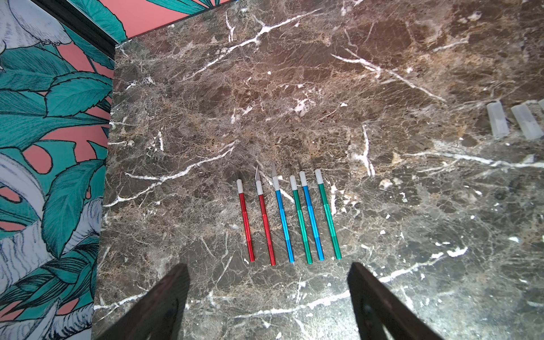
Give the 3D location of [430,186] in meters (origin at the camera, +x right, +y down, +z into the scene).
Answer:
(0.210, 0.025, 0.244)

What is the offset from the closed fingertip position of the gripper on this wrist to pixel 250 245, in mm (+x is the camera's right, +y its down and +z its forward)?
(-24, 60, 185)

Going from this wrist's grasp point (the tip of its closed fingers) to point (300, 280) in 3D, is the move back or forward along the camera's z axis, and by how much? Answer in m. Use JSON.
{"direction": "forward", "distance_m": 0.165}

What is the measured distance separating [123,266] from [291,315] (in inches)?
11.61

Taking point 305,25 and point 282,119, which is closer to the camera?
point 282,119

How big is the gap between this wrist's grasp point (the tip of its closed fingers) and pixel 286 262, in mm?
192

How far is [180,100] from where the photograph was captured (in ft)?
1.22

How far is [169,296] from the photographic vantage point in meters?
0.08

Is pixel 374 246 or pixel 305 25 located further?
pixel 305 25

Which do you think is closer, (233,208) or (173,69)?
(233,208)

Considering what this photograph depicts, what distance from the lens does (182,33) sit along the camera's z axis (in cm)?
40.4

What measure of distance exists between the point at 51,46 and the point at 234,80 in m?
0.37

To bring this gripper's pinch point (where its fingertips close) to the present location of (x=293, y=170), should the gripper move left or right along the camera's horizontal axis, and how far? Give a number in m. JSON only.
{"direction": "right", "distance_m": 0.039}

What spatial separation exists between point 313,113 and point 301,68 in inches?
3.10

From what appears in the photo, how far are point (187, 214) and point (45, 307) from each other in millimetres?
266

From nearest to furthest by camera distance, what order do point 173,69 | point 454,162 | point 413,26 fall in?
point 454,162
point 413,26
point 173,69

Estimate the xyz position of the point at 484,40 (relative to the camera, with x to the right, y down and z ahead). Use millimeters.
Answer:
(298, -159, 260)

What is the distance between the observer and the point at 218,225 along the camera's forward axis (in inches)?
11.95

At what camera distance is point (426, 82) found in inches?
10.57

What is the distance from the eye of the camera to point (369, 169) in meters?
0.27

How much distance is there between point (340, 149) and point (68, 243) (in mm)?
504

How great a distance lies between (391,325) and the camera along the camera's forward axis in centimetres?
6.4

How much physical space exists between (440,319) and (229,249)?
0.883ft

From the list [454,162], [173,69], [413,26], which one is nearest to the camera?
[454,162]

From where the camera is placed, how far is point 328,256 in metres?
0.26

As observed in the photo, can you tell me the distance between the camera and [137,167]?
1.201ft

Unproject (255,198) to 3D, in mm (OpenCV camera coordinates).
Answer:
(-17, 49, 297)
